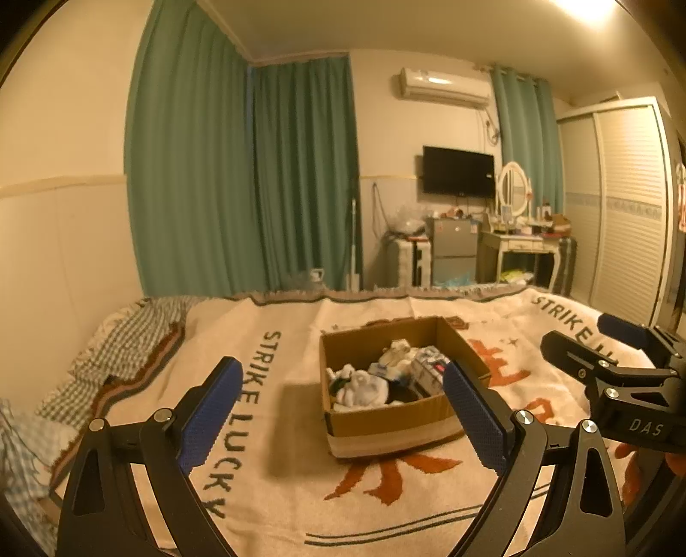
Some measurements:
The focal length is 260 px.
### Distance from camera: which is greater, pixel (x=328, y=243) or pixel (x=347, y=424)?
pixel (x=328, y=243)

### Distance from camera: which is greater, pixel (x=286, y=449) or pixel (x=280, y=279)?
pixel (x=280, y=279)

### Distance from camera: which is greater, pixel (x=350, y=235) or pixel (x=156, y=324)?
pixel (x=350, y=235)

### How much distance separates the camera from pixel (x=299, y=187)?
~2.2 meters

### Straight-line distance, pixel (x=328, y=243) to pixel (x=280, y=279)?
~0.6 meters

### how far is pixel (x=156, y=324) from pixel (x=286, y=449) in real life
~0.6 meters

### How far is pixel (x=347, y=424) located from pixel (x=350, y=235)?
~2.2 meters

